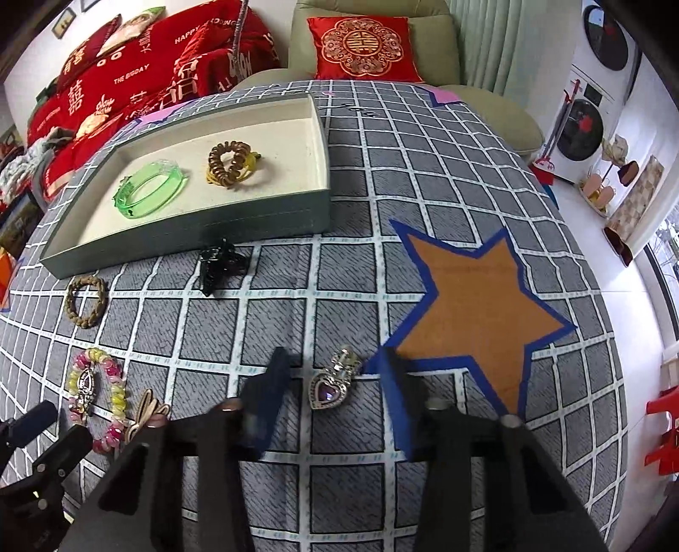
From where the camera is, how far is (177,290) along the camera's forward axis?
0.145m

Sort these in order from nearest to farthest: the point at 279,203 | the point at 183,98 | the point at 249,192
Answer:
the point at 279,203 < the point at 249,192 < the point at 183,98

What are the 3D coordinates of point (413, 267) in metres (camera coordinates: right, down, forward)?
(0.050, -0.014, 0.153)

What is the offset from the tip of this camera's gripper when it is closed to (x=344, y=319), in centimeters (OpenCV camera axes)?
(0.5, -2.1, 0.8)

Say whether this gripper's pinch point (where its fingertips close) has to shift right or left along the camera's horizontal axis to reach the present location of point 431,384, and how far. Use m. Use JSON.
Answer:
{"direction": "right", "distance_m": 0.049}

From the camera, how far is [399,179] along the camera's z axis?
20.0 cm

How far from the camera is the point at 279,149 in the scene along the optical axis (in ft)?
0.742

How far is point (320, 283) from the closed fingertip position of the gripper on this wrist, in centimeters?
4.5

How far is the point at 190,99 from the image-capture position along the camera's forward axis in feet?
2.062

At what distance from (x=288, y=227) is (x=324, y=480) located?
0.142 meters

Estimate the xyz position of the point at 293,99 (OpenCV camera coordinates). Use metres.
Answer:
(-0.046, -0.225, 0.245)

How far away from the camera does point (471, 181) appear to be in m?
0.209

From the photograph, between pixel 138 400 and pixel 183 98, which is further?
pixel 183 98

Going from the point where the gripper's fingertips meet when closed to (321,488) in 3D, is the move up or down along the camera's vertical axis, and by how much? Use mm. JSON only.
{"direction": "down", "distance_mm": 53}

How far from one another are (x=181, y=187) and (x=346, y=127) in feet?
0.620

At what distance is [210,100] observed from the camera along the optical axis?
0.357 meters

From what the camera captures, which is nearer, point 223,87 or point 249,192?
point 249,192

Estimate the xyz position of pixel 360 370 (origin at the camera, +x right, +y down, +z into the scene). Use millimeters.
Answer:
(13, 39, 123)

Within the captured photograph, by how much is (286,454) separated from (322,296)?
85 millimetres

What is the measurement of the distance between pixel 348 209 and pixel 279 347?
110 mm

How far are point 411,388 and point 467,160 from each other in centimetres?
25.7

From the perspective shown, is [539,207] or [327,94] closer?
[539,207]

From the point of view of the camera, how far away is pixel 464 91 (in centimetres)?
63.9

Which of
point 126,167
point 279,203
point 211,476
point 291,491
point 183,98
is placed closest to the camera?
point 211,476

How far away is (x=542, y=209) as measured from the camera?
0.193 m

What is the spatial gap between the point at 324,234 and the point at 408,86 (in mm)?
441

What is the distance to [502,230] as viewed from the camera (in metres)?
0.176
